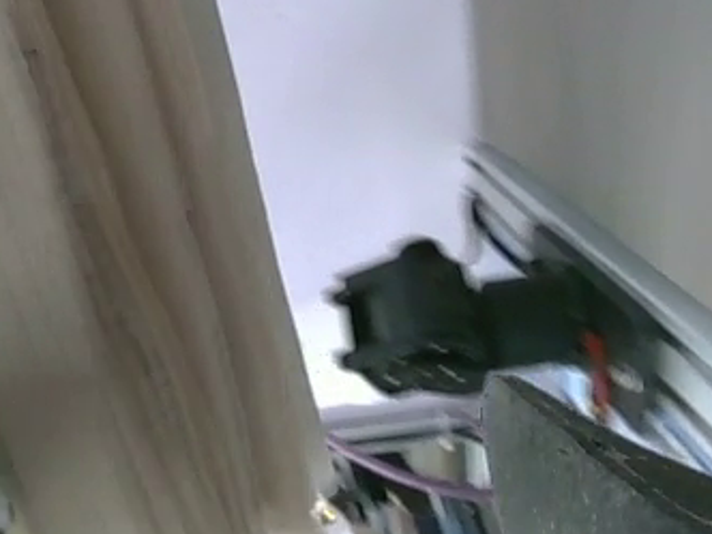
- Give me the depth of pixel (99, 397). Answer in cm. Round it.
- 13cm
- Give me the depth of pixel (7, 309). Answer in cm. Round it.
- 12cm
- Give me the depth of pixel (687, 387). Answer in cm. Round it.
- 44cm
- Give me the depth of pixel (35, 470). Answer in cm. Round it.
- 13cm
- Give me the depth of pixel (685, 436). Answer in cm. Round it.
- 45cm
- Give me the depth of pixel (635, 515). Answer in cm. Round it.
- 10cm
